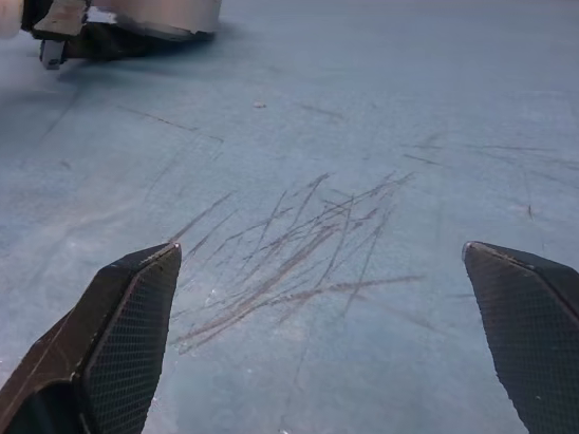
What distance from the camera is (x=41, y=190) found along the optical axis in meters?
0.196

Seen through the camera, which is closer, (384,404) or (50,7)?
(384,404)

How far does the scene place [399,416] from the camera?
12.0cm

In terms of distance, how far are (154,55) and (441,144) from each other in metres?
0.219

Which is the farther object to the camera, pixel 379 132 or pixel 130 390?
pixel 379 132

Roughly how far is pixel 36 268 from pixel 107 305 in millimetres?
116

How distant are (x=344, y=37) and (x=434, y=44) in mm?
70

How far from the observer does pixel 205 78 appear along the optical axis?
0.922ft

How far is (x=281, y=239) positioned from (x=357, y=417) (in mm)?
73

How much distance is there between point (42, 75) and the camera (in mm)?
283

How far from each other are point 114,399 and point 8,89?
0.916 feet

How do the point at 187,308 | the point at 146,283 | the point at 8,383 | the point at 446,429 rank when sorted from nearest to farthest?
the point at 8,383 → the point at 146,283 → the point at 446,429 → the point at 187,308

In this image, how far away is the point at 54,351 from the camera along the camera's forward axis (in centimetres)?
6.2

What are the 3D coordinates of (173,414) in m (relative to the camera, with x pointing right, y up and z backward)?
(-0.034, -0.058, -0.122)

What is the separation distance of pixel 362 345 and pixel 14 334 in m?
0.118

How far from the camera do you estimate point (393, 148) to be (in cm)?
21.9

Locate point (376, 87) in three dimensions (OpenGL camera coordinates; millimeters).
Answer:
(56, 84, -271)

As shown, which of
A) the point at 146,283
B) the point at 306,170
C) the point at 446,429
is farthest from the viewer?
the point at 306,170

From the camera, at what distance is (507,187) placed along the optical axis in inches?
7.69

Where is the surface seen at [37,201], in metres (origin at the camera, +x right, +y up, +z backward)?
(-0.118, 0.007, -0.191)

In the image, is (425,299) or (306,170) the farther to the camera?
(306,170)

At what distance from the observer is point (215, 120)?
0.784 feet

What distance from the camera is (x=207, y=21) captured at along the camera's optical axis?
1.027 feet
